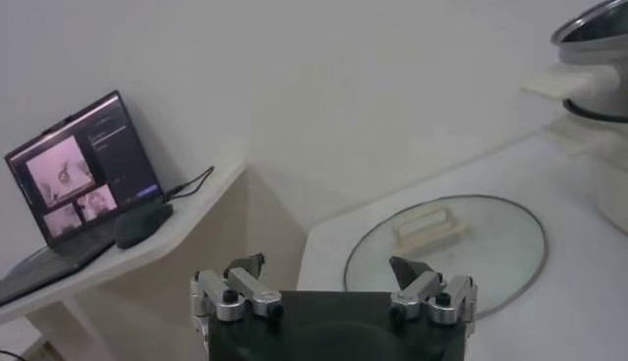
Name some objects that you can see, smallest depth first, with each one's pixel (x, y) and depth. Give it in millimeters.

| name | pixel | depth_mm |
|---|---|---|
| white cooking pot | [591, 77] | 272 |
| black cable | [568, 104] | 342 |
| glass pot lid | [498, 242] | 421 |
| black computer mouse | [131, 229] | 458 |
| black cable | [172, 194] | 682 |
| black laptop | [92, 167] | 688 |

